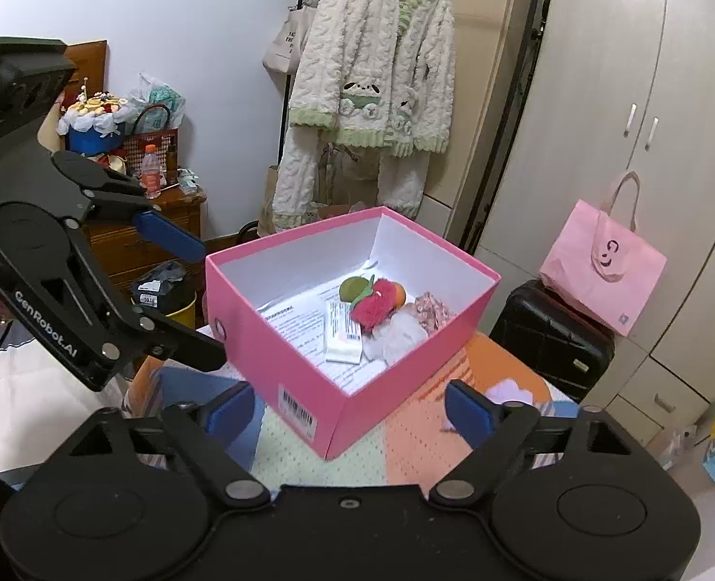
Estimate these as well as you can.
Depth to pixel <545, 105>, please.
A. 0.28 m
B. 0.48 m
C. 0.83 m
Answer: C
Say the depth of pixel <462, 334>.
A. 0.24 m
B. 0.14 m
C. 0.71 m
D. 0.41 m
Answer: D
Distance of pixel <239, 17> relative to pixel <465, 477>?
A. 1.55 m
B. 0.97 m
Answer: A
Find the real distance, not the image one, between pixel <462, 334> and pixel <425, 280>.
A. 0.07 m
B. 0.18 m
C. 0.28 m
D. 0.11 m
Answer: D
